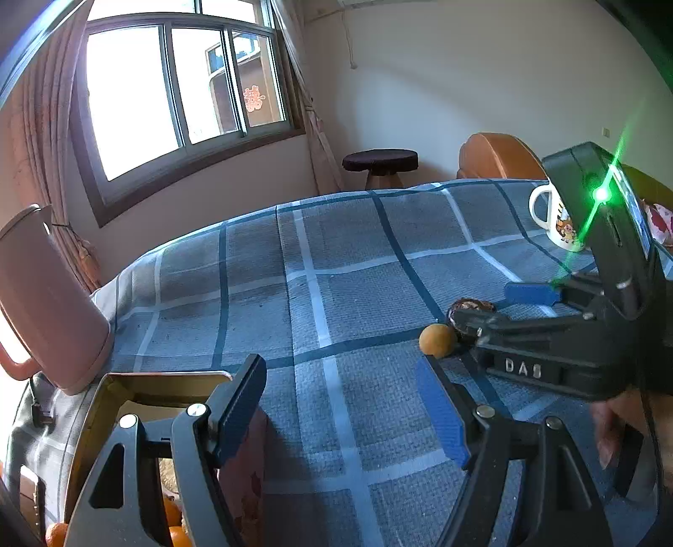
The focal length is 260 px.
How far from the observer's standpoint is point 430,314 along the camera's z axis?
0.225m

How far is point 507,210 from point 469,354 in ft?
0.862

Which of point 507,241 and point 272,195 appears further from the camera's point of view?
point 272,195

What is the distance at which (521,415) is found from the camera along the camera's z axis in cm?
12.8

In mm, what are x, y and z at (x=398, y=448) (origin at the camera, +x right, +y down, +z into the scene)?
(37, 98, 135)

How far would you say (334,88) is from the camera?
1901 millimetres

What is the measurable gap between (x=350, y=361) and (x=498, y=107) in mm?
2552

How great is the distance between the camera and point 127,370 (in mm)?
202

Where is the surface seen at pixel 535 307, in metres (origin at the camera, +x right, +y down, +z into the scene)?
(0.189, 0.017, 0.196)

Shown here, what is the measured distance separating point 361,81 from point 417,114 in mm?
608

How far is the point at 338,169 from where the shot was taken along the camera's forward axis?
2257 millimetres

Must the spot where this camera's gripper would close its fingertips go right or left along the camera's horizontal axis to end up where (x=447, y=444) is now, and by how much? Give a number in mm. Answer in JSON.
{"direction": "right", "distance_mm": 37}

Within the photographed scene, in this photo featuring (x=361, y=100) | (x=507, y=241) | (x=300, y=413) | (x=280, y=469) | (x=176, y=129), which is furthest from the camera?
(x=361, y=100)

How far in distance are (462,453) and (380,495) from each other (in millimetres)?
86

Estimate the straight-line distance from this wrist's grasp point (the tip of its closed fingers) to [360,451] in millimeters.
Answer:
67

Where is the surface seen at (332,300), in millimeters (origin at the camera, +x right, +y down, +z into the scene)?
(-6, 10, 247)

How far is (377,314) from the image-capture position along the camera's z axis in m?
0.229

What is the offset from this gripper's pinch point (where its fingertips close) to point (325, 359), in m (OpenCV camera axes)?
(-0.010, 0.019, 0.068)

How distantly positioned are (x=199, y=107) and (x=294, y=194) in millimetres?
1078

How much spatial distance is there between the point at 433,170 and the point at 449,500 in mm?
2555

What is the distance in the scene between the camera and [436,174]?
85.52 inches

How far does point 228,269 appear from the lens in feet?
0.952

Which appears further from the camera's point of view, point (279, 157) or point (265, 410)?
point (279, 157)

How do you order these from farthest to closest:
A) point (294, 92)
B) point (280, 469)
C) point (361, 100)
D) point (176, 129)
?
point (361, 100) → point (294, 92) → point (176, 129) → point (280, 469)

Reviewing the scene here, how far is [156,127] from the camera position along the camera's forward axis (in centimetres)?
86.7

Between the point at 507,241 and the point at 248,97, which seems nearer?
the point at 507,241

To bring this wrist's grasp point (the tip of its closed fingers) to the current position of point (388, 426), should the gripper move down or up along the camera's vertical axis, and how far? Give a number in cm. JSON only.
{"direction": "down", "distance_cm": 5.3}
